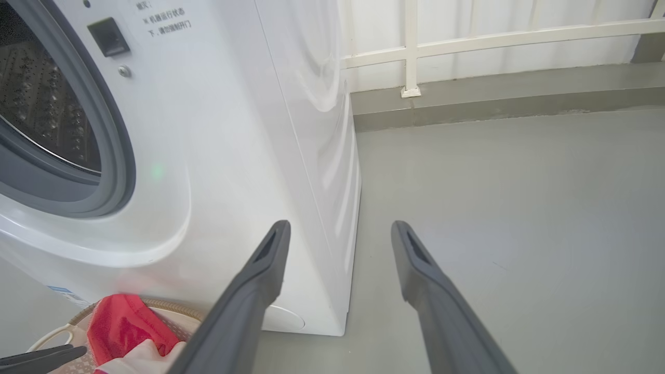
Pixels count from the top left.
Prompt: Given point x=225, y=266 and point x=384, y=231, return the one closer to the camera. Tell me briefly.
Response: Going with point x=225, y=266.

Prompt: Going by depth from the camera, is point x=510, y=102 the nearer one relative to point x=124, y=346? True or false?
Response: false

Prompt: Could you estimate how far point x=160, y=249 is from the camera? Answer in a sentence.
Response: That's 0.29 metres.

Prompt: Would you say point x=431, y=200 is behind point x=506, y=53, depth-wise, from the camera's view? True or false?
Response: false

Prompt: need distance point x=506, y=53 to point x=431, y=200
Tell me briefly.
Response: Just about 0.65 metres.

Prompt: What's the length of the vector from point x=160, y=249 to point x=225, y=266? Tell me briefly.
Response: Estimated: 0.09 metres.

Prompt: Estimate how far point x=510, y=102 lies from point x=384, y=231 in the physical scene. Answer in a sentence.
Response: I get 0.59 metres.

